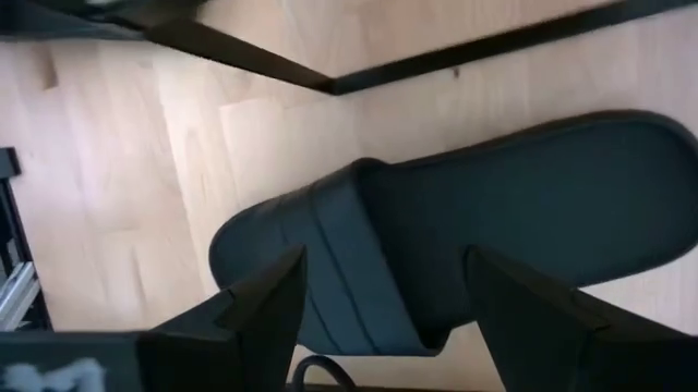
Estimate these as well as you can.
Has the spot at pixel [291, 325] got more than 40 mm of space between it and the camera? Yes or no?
yes
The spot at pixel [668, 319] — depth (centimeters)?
18.3 cm
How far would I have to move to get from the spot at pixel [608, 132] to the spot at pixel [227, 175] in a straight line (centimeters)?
22.3 cm
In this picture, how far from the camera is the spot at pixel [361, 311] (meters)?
0.169 m
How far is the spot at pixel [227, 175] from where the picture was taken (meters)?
0.249 m
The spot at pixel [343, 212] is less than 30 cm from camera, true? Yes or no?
yes
